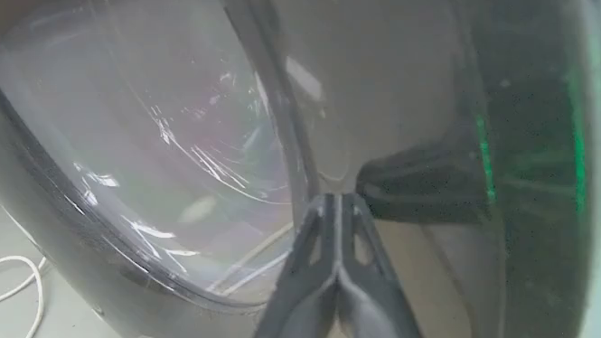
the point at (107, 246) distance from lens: 354 mm
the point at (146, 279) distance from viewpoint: 336 mm
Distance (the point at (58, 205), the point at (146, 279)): 101 mm
